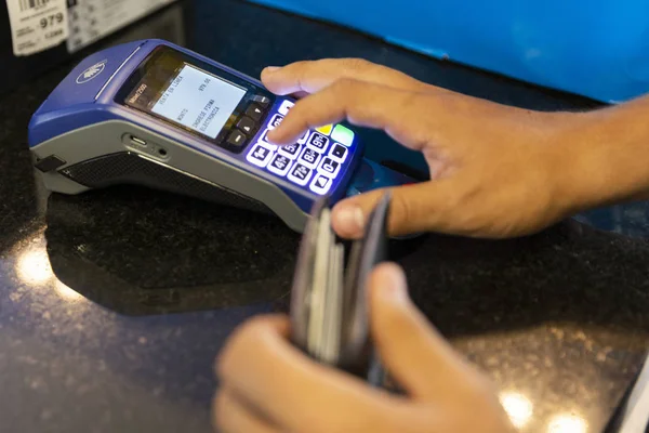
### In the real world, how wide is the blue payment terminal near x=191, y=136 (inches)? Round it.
3 inches

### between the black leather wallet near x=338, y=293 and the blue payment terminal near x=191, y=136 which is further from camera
the blue payment terminal

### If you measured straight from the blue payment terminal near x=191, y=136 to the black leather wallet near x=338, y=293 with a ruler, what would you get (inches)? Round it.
7 inches

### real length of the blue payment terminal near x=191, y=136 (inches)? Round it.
8 inches

